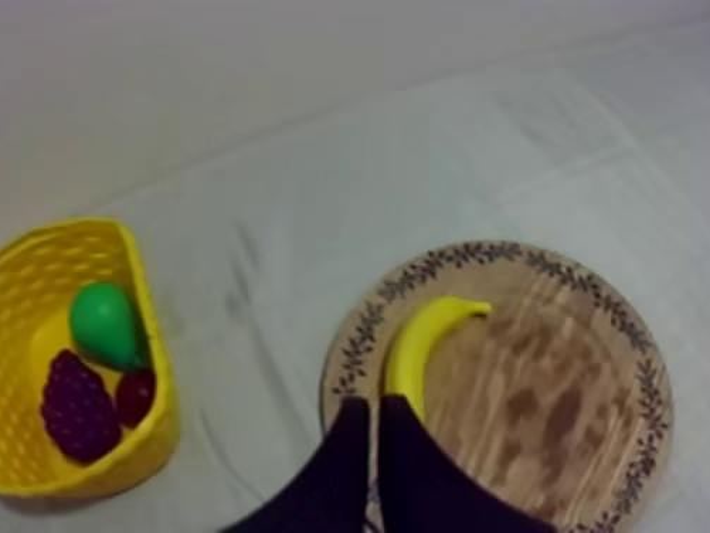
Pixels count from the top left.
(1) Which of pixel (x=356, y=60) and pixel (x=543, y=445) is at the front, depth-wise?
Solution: pixel (x=543, y=445)
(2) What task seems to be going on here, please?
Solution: Moving toy fruit between containers
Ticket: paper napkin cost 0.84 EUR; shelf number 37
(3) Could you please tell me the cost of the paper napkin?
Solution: The paper napkin cost 0.84 EUR.
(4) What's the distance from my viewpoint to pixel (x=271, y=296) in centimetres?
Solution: 54.3
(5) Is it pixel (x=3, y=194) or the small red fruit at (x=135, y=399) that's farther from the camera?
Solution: pixel (x=3, y=194)
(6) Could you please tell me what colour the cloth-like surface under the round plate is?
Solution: The surface under the plate is a pale greyish white.
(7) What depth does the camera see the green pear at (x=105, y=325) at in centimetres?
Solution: 44.7
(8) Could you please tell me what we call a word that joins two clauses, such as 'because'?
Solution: A word that joins two clauses is called a conjunction.
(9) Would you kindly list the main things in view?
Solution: Basket, toy fruit, round patterned plate, banana, dark gripper
